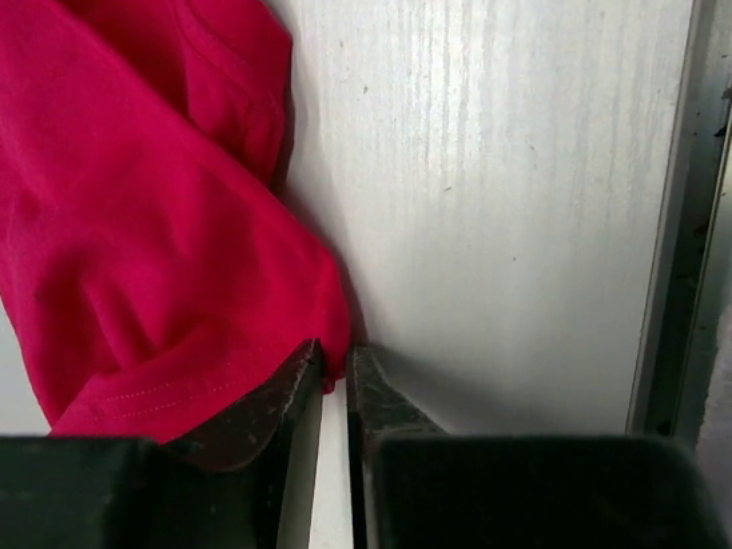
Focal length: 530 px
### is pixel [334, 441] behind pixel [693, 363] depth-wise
yep

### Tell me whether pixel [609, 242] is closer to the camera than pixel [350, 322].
yep

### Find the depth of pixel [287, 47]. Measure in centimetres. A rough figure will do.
14 cm

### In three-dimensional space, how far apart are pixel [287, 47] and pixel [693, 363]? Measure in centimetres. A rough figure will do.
12 cm

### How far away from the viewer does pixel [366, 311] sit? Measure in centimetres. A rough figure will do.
15 cm

